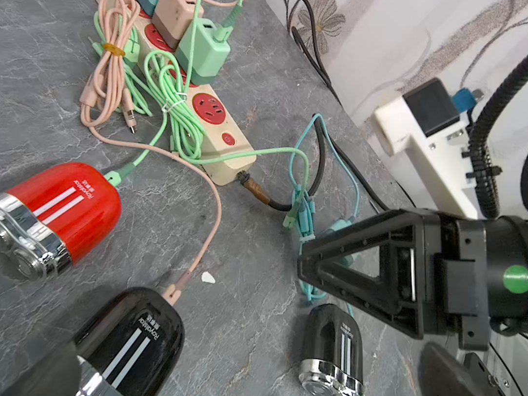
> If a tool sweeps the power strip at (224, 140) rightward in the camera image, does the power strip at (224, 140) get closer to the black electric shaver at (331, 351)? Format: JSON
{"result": "yes"}
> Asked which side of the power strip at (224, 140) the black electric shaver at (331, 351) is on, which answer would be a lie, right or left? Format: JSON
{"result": "left"}
